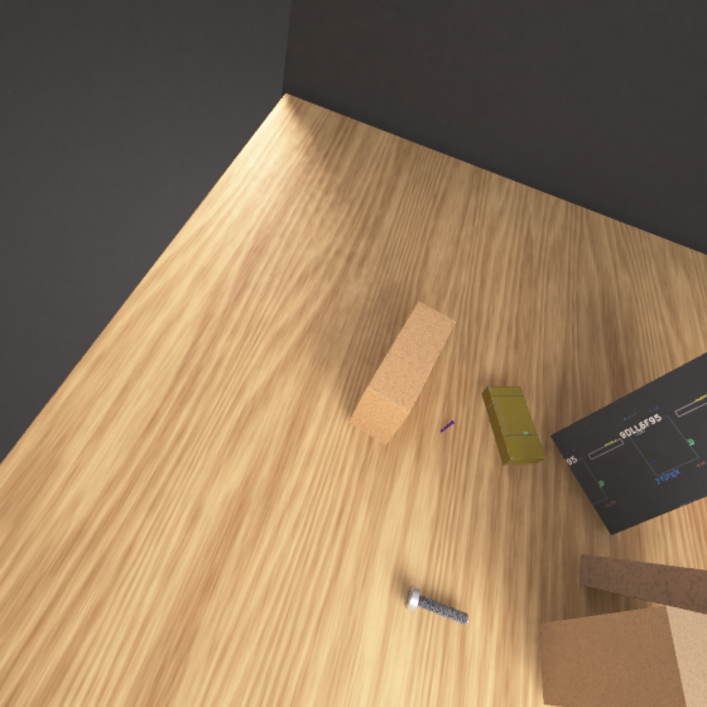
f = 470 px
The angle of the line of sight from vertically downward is 36 degrees.
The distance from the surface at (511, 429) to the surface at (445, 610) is 20 cm.
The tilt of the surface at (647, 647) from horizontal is 90 degrees.
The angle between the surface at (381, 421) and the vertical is 0 degrees.
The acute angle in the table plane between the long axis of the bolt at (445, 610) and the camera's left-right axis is 18 degrees.
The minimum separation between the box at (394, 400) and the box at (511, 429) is 7 cm.
